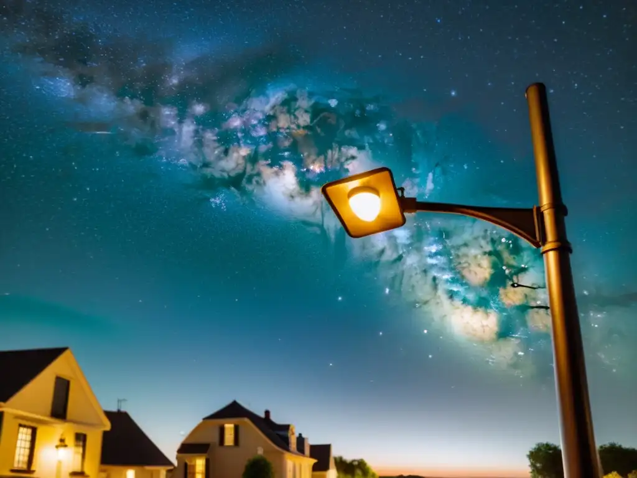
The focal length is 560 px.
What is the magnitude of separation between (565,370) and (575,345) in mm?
135

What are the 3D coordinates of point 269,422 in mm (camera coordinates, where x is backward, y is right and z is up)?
(-49125, -4324, -16074)

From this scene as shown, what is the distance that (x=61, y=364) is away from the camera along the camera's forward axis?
89.4 feet

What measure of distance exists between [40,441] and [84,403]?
3829 millimetres

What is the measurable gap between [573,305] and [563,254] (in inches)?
11.8

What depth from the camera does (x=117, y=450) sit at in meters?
34.2

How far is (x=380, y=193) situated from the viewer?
3.60 m

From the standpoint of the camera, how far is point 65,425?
2636 centimetres

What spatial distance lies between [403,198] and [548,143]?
0.93 metres

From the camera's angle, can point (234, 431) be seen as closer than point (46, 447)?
No

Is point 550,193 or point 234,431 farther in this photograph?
point 234,431

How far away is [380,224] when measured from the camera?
12.5 feet

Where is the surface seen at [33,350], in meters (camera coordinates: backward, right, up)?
(-27.61, -14.02, -5.46)

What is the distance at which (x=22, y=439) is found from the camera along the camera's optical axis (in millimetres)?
23859

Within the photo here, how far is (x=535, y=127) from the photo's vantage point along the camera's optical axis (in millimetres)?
3328

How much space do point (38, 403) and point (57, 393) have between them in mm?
1614

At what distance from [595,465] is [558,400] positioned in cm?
31

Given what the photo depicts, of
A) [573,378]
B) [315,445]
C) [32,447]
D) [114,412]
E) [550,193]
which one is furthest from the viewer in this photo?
[315,445]

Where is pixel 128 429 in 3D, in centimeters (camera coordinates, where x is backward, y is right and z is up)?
(-3691, -1248, -1253)

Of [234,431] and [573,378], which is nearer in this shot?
[573,378]

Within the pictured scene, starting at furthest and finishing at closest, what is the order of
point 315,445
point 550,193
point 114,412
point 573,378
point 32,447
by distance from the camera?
point 315,445 > point 114,412 > point 32,447 > point 550,193 > point 573,378

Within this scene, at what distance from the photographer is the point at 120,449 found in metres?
34.4

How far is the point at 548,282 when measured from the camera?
297cm
